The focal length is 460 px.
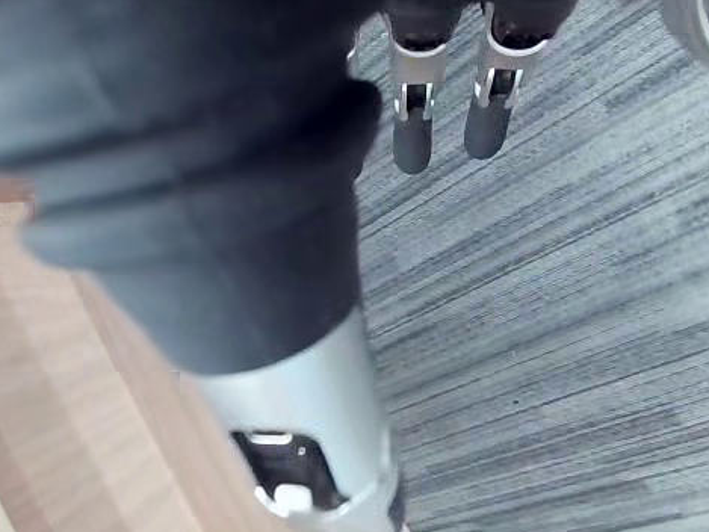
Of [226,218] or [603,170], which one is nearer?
[226,218]

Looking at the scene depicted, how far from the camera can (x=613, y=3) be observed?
499mm

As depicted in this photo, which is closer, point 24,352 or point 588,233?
point 588,233

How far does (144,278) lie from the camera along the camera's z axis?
47 millimetres

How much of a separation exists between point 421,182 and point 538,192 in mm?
152

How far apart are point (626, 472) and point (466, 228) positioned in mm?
374

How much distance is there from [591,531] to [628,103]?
21.72 inches

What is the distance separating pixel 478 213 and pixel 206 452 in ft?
1.96

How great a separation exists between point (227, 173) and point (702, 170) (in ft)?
1.97

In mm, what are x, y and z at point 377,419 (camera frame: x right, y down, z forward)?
(3, 22, 65)

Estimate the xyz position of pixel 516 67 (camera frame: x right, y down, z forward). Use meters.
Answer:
(0.046, -0.056, 0.129)

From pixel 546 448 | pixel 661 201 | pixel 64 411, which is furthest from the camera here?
pixel 64 411

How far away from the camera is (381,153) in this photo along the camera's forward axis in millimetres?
642

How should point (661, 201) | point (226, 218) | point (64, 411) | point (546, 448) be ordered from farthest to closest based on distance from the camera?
point (64, 411) > point (546, 448) > point (661, 201) > point (226, 218)

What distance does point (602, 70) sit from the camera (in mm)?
514

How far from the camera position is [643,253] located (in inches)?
20.84

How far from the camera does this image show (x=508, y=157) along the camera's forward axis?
0.57m

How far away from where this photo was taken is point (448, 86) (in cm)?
58.7

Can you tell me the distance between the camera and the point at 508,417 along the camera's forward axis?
2.079 feet

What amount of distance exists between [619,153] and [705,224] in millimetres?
120

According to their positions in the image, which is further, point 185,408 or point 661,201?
point 185,408

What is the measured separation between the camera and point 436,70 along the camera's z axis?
5.52 inches

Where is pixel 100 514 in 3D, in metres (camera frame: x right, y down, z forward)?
(-0.395, 0.387, 0.713)
